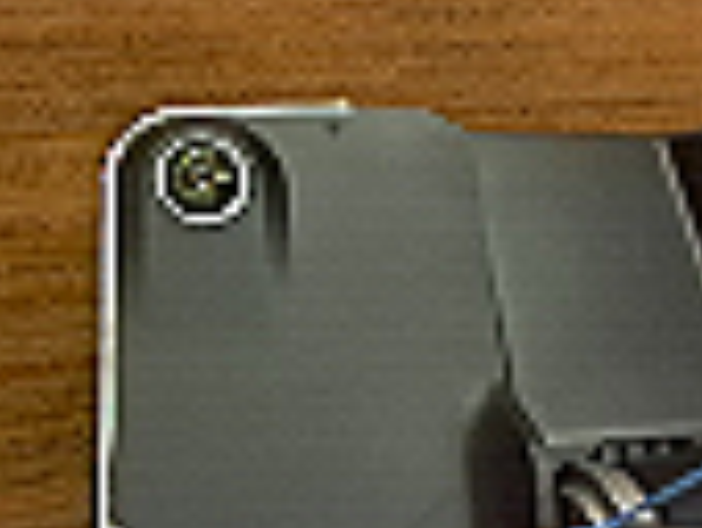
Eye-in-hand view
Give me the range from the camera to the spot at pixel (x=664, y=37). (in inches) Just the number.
32.0

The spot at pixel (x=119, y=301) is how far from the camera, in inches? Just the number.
17.2

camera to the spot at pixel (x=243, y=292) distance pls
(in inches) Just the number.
17.7

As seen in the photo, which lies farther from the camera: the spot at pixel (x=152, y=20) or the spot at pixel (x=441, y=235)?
spot at pixel (x=152, y=20)

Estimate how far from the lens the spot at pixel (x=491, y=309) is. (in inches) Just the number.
18.1

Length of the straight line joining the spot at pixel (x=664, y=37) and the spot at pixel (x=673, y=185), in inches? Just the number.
12.7

